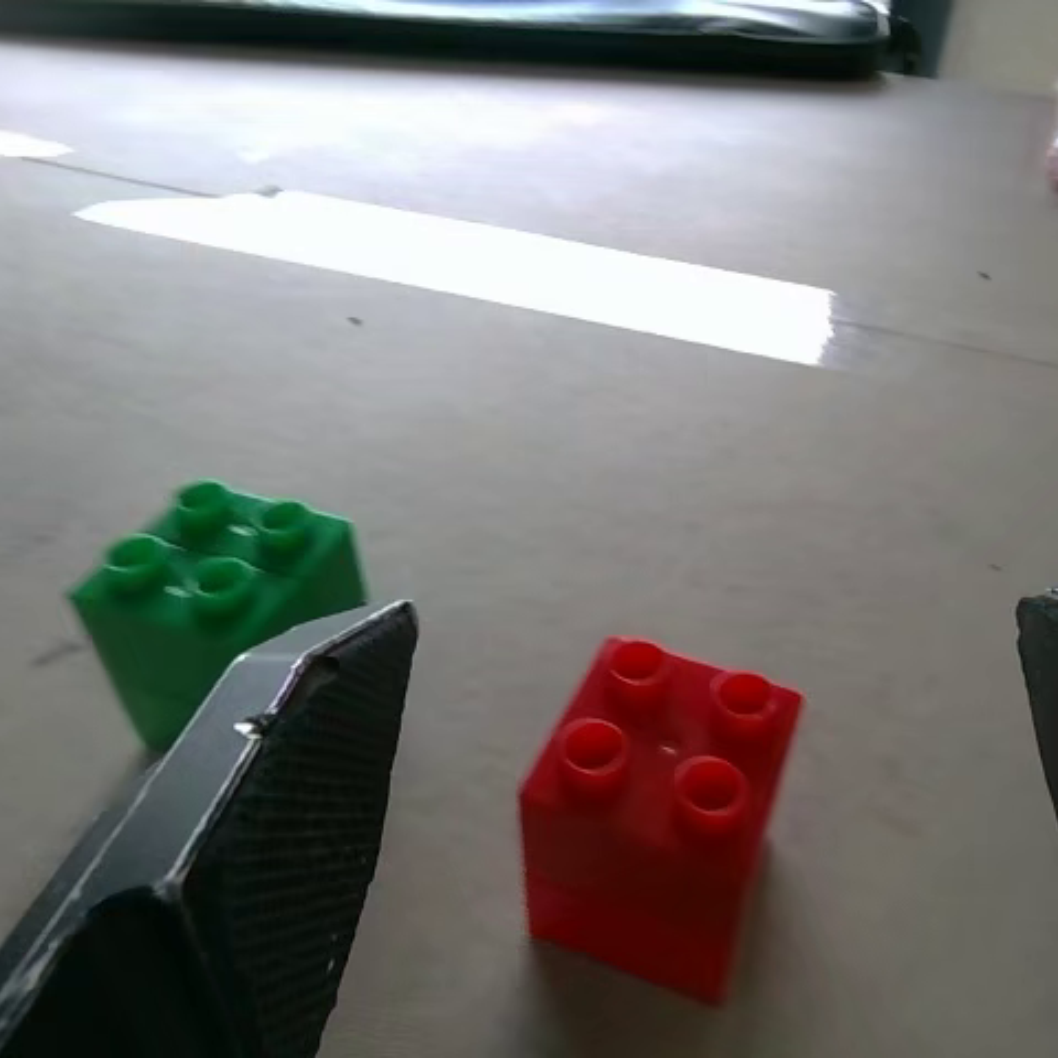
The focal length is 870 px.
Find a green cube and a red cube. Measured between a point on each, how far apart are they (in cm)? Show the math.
Green cube: pixel (228, 571), depth ≈ 12.8 cm
Red cube: pixel (649, 787), depth ≈ 10.9 cm
Difference across the image ≈ 6.8 cm
Depth difference = 12.8 − 10.9 = 1.9 cm
Total distance = √(difference across the image² + depth difference²) = √(6.8² + 1.9²) = 7.1 cm
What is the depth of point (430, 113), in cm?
42.9
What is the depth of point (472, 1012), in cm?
11.8
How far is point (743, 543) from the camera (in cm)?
19.5
